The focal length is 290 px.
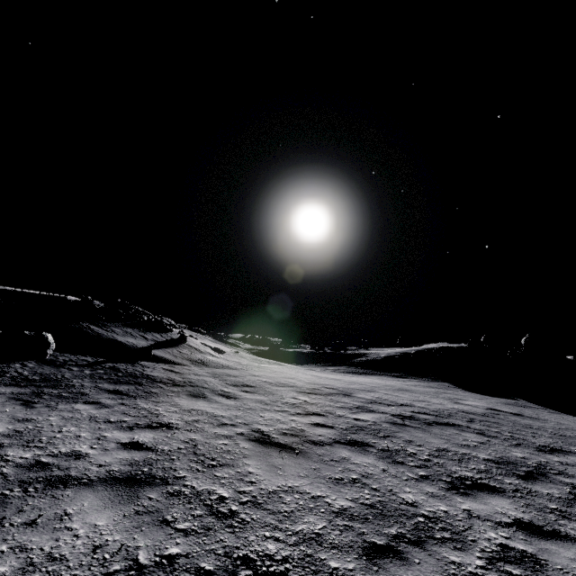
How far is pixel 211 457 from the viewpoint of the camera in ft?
15.4

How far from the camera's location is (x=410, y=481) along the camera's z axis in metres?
4.64

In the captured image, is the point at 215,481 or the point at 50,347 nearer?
the point at 215,481

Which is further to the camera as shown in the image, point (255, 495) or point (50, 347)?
point (50, 347)

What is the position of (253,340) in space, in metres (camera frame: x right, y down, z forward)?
(-7.12, 10.81, 59.16)

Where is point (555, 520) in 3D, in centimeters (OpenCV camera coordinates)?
(365, 317, 393)

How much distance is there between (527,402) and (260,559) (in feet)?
52.0

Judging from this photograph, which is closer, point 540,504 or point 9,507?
point 9,507

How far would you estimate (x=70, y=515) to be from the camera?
3025mm

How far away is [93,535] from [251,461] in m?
2.37

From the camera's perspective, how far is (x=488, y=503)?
13.8ft

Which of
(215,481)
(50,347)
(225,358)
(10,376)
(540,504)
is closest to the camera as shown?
(215,481)

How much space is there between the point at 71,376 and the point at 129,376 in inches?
63.6

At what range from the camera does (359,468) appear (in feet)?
16.1

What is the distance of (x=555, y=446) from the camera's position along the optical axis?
23.8ft

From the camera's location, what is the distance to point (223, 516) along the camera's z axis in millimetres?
3277

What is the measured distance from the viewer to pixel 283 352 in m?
30.5

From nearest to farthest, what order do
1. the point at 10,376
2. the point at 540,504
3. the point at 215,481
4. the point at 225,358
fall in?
the point at 215,481, the point at 540,504, the point at 10,376, the point at 225,358

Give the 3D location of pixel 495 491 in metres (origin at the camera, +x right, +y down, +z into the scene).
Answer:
(3.29, 3.23, 4.57)

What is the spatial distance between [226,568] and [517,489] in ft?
16.1

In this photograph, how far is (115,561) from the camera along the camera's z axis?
252 cm

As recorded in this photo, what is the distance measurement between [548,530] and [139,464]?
18.2ft

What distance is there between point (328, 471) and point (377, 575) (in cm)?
203
